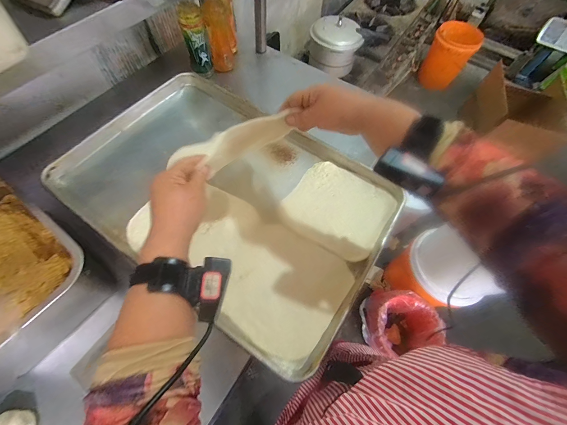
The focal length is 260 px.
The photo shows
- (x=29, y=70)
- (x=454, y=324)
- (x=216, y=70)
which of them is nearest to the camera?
(x=29, y=70)

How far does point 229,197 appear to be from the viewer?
50.5 centimetres

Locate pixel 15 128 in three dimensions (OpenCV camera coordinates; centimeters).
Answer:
(-69.5, -21.8, 66.9)

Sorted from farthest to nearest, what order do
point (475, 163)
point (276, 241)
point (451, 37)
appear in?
point (451, 37) → point (276, 241) → point (475, 163)

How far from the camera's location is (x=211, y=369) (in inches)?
39.65

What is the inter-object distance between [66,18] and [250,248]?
1.683 ft

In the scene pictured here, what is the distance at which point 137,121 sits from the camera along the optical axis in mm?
592

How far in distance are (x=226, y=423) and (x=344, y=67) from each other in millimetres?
1755

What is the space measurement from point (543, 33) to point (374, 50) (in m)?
1.350

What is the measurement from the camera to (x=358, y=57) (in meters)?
1.491

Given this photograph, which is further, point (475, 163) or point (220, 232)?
point (220, 232)

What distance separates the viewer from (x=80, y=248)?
0.410 metres

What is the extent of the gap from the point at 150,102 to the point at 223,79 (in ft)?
1.119

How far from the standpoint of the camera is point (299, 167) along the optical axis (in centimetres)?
55.3

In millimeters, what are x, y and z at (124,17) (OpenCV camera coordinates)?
(-467, -572, 756)

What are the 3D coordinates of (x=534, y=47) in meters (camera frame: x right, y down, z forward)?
(1.901, -1.246, 1.949)

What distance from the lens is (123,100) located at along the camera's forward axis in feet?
2.795

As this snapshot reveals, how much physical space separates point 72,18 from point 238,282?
21.55 inches

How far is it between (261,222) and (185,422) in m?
0.306

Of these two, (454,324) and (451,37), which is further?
(451,37)

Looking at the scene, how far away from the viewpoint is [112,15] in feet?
2.399

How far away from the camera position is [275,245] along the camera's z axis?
1.523 ft
